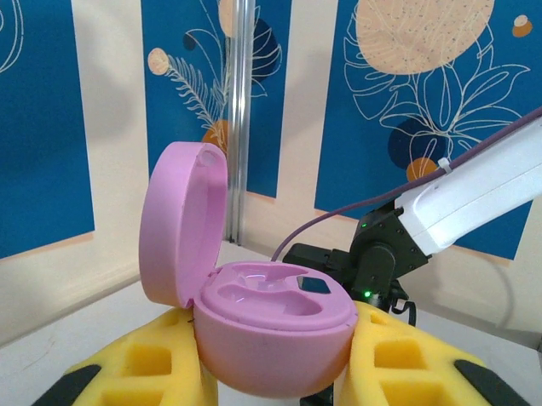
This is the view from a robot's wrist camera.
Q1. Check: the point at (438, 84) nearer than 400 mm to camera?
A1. No

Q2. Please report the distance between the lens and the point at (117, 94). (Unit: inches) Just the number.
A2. 23.6

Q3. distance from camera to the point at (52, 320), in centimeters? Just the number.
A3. 59.0

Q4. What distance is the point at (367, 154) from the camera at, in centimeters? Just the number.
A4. 73.2

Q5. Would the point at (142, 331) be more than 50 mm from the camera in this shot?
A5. Yes

